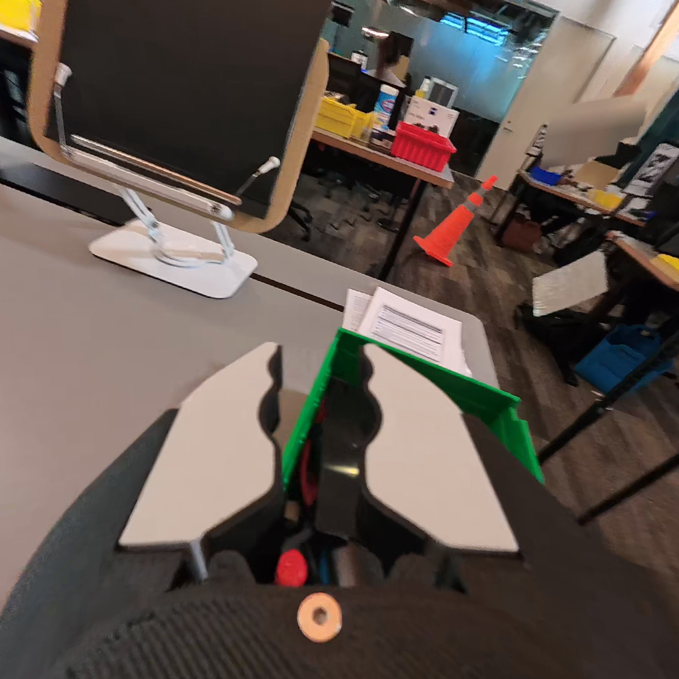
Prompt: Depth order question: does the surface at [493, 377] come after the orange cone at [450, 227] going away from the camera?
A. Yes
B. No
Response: B. No

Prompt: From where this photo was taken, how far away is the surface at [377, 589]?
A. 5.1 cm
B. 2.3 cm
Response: A. 5.1 cm

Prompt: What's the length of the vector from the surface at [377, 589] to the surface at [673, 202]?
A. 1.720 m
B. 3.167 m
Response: B. 3.167 m

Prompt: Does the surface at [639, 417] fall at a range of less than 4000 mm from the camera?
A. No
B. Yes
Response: B. Yes

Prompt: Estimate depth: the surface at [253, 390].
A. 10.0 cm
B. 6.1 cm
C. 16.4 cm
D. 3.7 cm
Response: A. 10.0 cm

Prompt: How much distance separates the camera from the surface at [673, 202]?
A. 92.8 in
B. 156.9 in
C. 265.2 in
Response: A. 92.8 in

